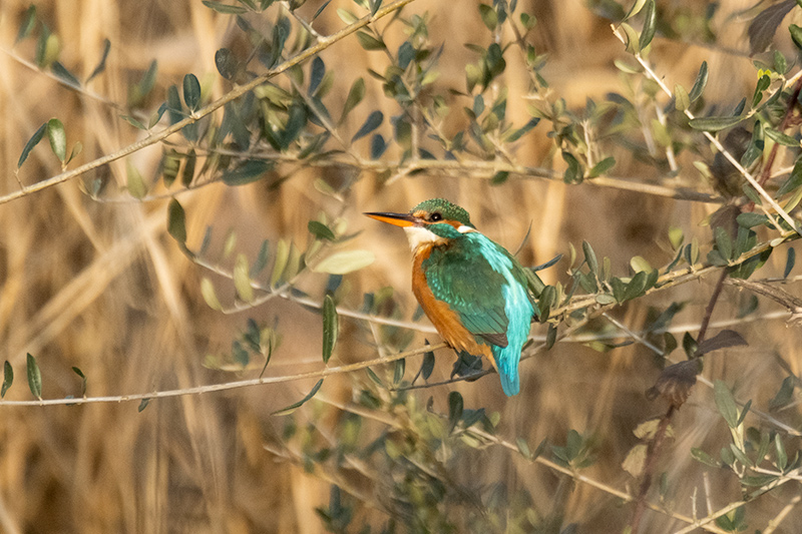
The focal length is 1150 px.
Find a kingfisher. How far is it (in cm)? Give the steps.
Location: (467, 285)
Edges: (417, 206), (519, 389)
Span in the image = sqrt((519 - 417)**2 + (389 - 206)**2) = 210 px
True span ~ 14.3 cm
Depth = focal length * true span / span in the image = 1150 * 14.3 / 210 = 78.3 cm
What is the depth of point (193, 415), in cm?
113.3
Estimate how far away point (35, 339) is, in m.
1.14
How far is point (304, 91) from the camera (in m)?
0.77
